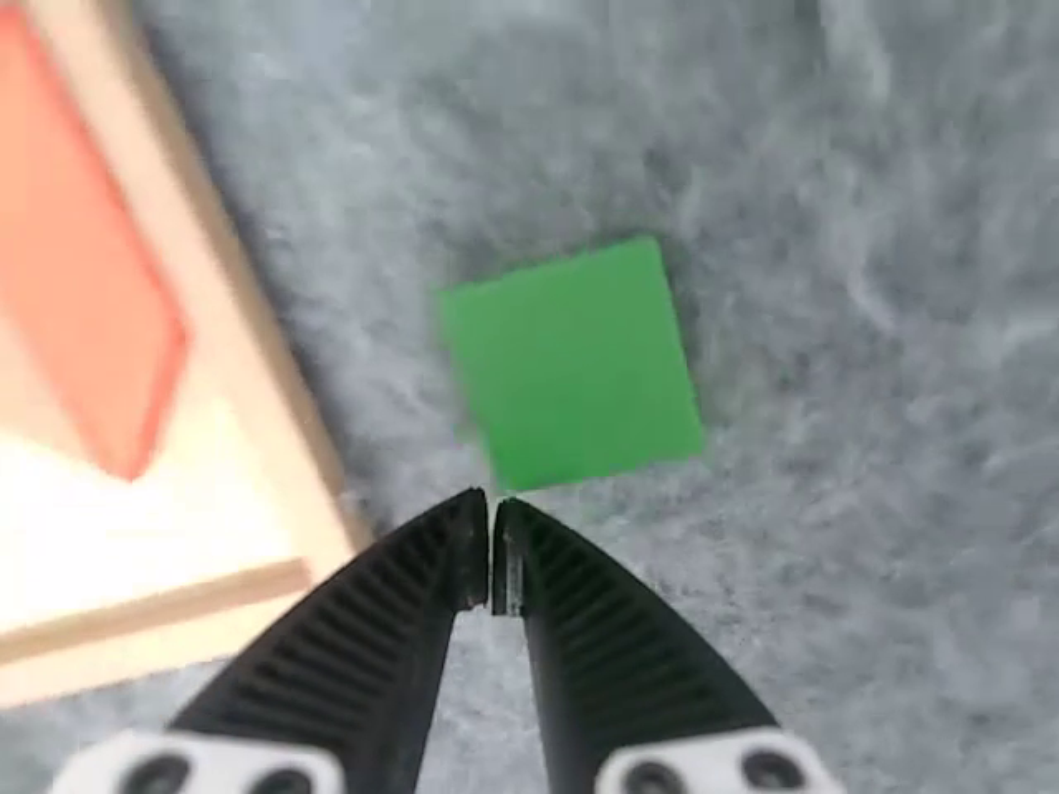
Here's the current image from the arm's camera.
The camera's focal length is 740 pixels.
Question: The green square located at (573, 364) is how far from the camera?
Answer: ~118 millimeters

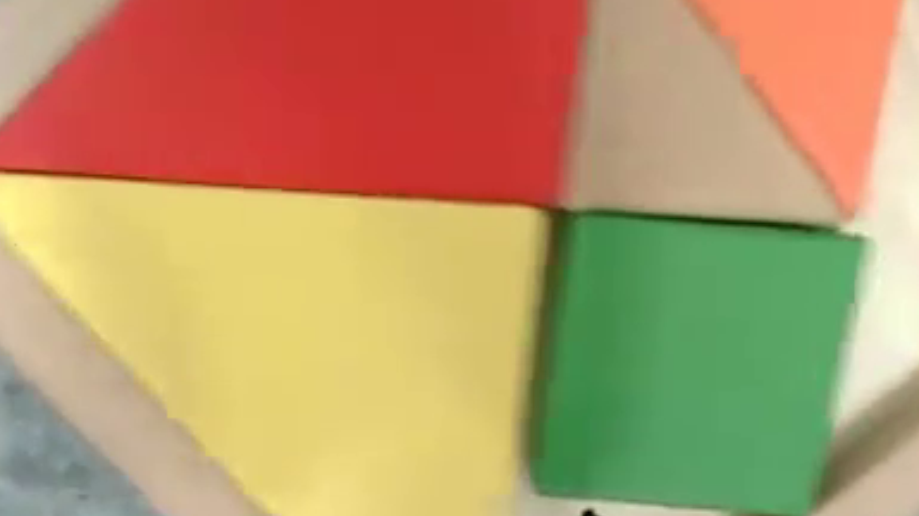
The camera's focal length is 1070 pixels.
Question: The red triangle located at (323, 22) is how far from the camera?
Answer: ~123 millimeters

